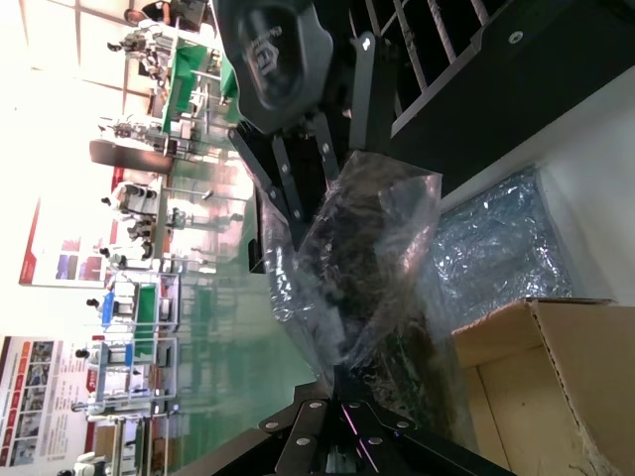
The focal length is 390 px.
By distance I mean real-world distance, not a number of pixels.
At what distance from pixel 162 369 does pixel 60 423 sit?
6.088 feet

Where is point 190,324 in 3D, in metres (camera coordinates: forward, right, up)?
(5.893, -1.878, -1.345)

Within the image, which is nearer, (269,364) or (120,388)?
(269,364)

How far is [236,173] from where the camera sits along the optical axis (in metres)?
4.652

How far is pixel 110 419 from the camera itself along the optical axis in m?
5.719

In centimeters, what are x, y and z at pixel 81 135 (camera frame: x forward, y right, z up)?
(740.4, -447.1, 193.5)

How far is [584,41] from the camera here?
30.7 cm

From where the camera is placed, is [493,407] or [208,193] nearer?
[493,407]

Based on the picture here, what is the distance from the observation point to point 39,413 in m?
6.125

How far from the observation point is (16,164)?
271.02 inches

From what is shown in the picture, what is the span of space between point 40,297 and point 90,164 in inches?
103.00

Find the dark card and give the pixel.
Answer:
(370, 288)

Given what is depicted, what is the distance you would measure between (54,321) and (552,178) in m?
7.951

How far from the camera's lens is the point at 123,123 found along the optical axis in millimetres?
6436

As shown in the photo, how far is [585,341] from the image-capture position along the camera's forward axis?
23.3 cm

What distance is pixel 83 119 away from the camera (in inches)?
292.62

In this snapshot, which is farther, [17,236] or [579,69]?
[17,236]

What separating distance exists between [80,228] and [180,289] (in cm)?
229.8
